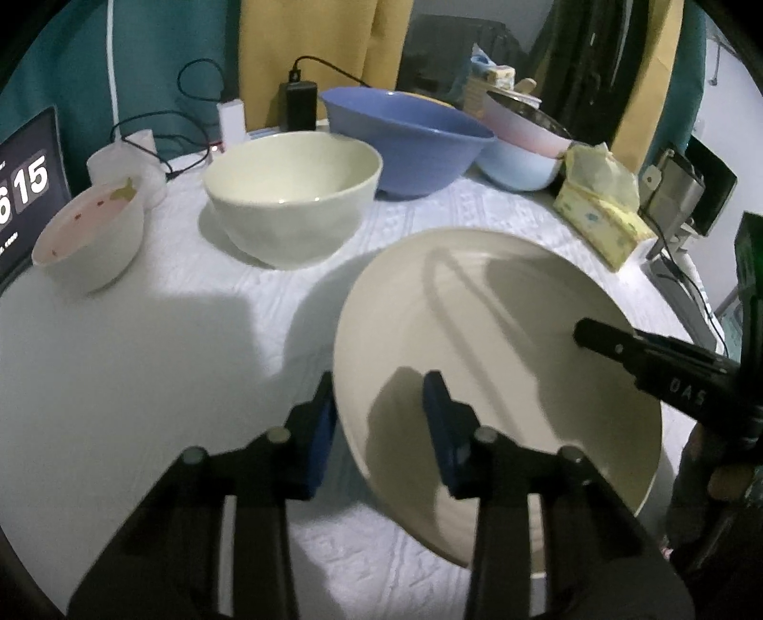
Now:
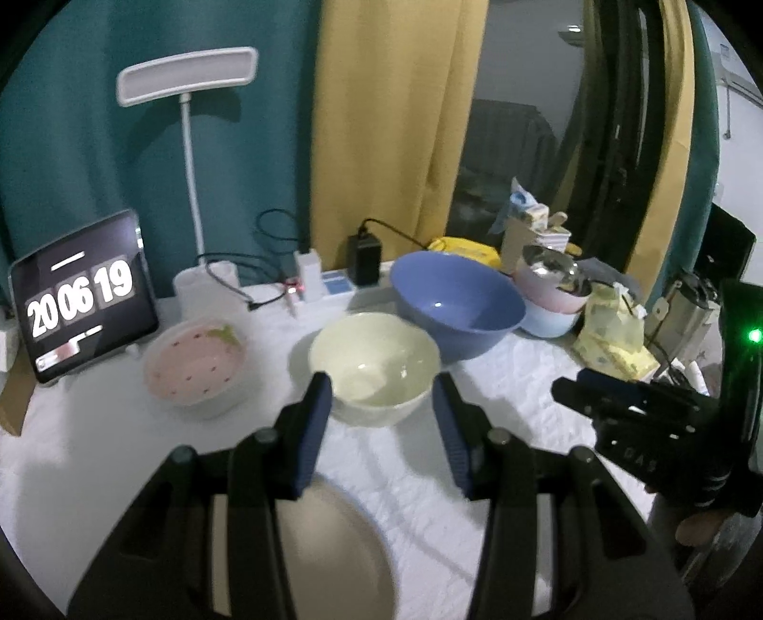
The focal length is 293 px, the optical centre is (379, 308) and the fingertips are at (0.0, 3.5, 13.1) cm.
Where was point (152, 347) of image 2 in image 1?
[51, 224]
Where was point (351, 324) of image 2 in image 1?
[266, 144]
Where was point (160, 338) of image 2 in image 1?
[60, 213]
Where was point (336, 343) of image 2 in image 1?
[248, 167]
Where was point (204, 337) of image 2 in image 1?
[107, 202]
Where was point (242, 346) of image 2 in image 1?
[138, 191]
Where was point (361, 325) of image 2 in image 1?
[279, 143]
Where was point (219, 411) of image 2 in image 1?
[110, 278]
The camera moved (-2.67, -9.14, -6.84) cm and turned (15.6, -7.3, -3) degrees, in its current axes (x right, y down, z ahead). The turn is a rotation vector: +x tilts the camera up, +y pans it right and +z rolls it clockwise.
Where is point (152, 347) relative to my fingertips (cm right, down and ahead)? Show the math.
Match in image 1: (51, 224)
Lens distortion: too large to triangulate
Depth ≈ 24.1 cm
Right of the camera ≈ -24.1 cm
Down from the camera ≈ 4.2 cm
From the fingertips = (right, down, depth) − fingertips = (-24.1, 4.2, 24.1) − (0.0, 3.5, 13.1) = (-24.1, 0.7, 11.0) cm
If I closed now, would that point be between the fingertips? no
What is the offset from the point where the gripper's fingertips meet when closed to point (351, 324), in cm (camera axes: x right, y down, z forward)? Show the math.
Match in image 1: (266, 144)
Lens distortion: too large to triangulate
Depth ≈ 30.1 cm
Right of the camera = (x − centre x) × depth ÷ focal length = (351 − 379) × 30.1 ÷ 293 = -2.9 cm
Down from the camera = (y − centre y) × depth ÷ focal length = (324 − 308) × 30.1 ÷ 293 = 1.6 cm
From the fingertips = (right, down, depth) − fingertips = (-2.9, 1.6, 30.1) − (0.0, 3.5, 13.1) = (-2.9, -1.9, 17.0) cm
If I closed now, would that point be between the fingertips? no
